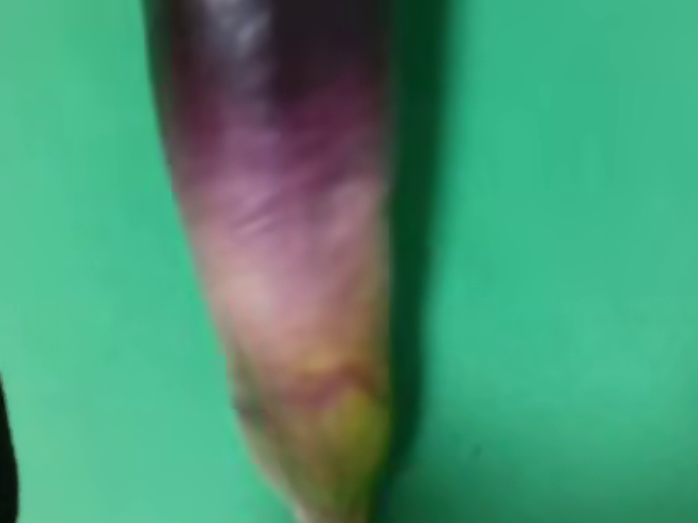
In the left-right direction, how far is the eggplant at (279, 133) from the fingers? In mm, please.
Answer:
Probably 21mm to the left.
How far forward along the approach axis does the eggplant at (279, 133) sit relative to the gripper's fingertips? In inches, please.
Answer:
1.7in in the pointing direction.
